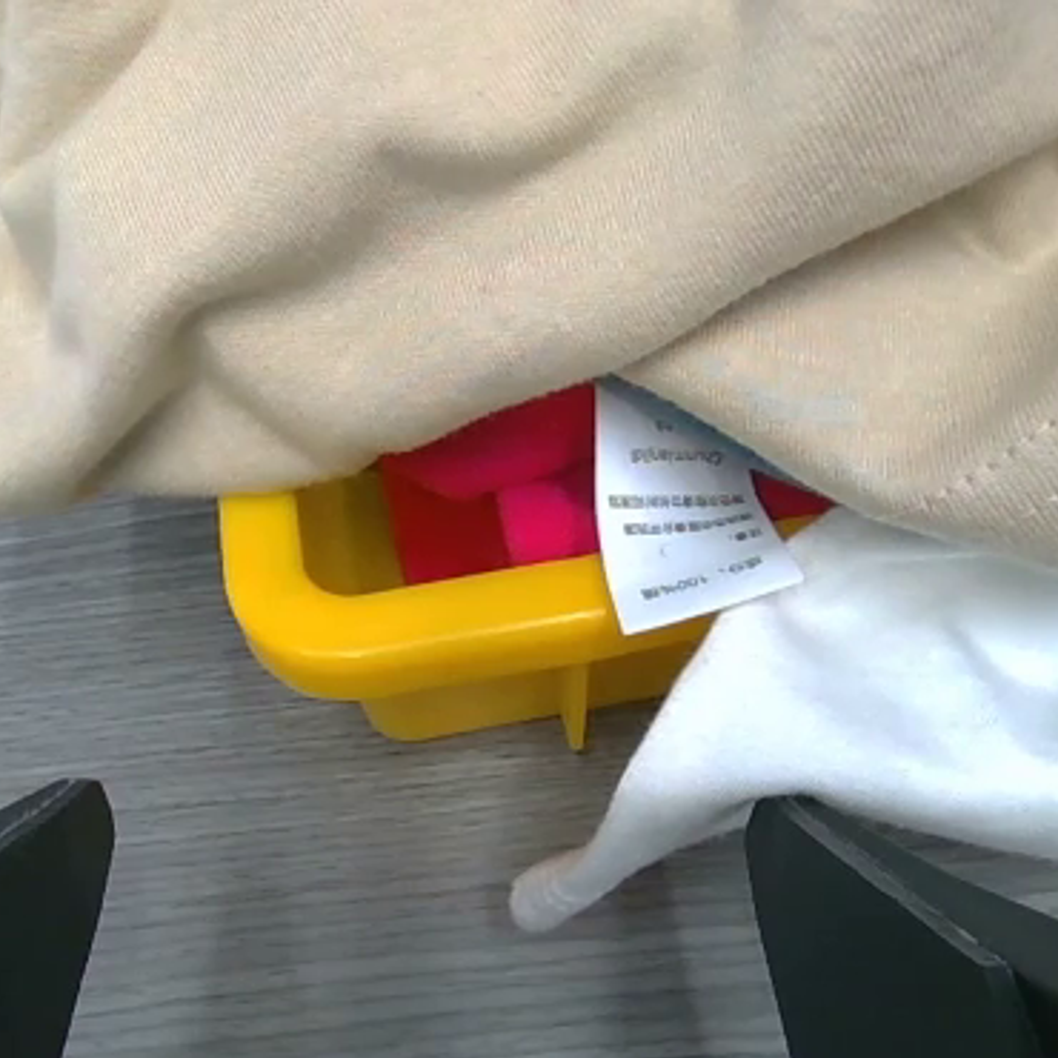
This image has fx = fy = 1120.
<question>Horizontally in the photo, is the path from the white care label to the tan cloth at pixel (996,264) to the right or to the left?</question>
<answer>Right.</answer>
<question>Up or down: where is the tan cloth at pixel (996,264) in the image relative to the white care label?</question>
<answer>Up.</answer>
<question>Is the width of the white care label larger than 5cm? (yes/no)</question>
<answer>No.</answer>
